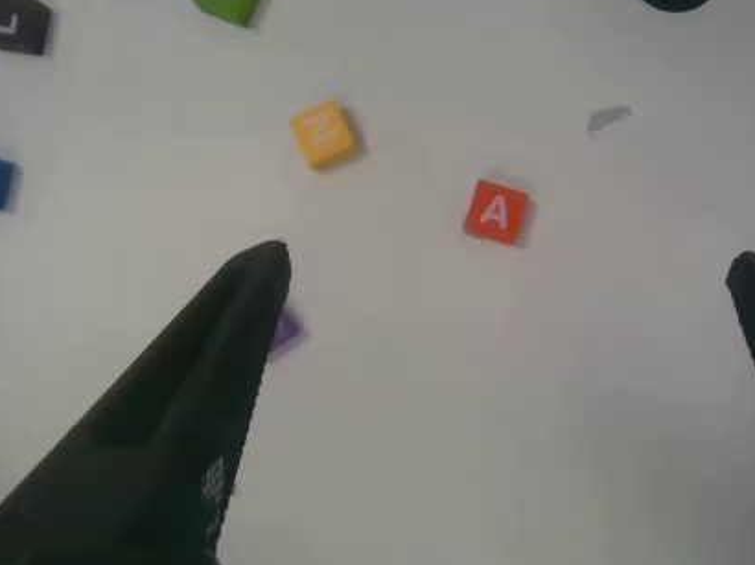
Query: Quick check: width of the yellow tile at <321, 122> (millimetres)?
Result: Approximately 29 mm.
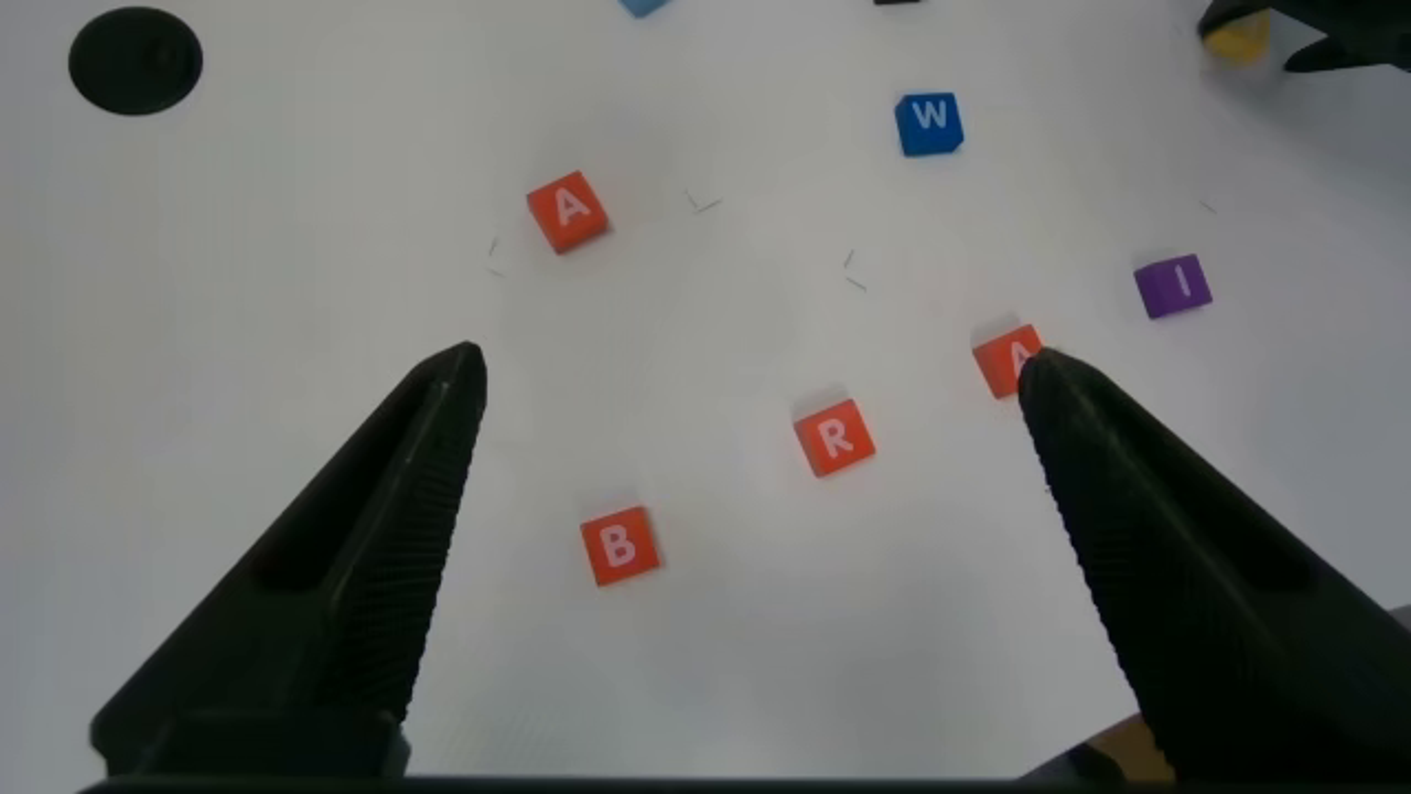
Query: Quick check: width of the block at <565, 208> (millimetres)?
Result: Approximately 31 mm.
